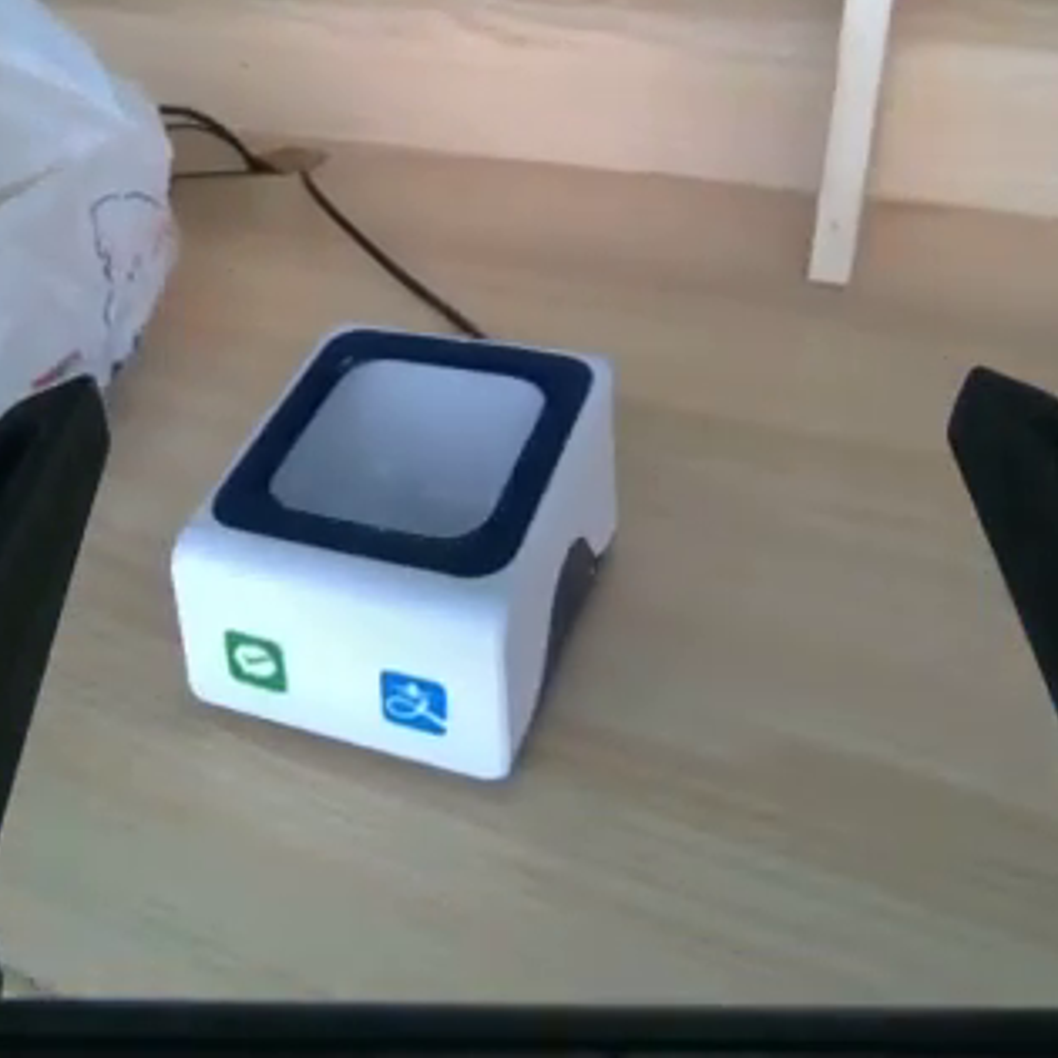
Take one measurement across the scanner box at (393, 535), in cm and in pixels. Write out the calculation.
Real size ≈ 12.8 cm
Endpoints: (337, 741), (449, 336)
Apparent size = sqrt((449 - 337)^2 + (741 - 336)^2) = 420 px
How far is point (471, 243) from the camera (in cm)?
56.8
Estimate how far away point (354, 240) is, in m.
0.580
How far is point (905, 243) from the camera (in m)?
0.534
